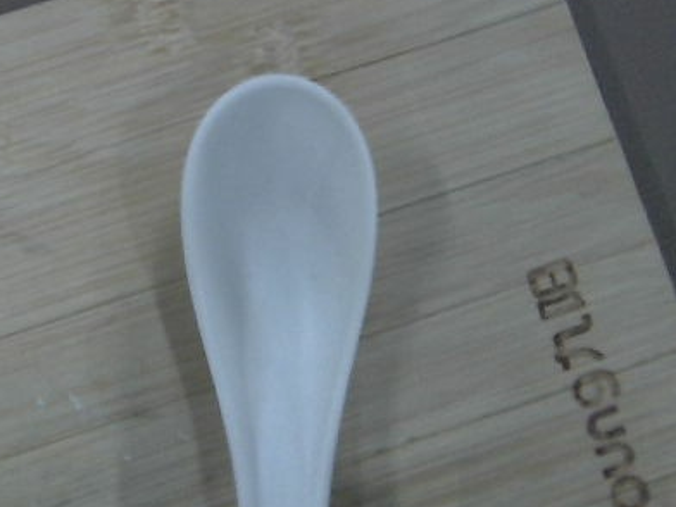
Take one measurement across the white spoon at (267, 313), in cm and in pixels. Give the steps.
Actual size ≈ 3.2 cm
Edges: (197, 313), (363, 313)
Size in pixels = 363 - 197 = 166 px
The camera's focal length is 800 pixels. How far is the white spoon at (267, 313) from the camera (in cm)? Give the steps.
Distance = focal length × actual size / size in pixels = 800 × 3.2 / 166 = 15.4 cm
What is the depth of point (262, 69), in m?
0.167
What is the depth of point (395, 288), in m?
0.163
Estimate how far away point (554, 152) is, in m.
0.167
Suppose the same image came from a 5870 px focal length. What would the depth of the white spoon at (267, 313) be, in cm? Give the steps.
Distance = focal length × actual size / size in pixels = 5870 × 3.2 / 166 = 113.2 cm
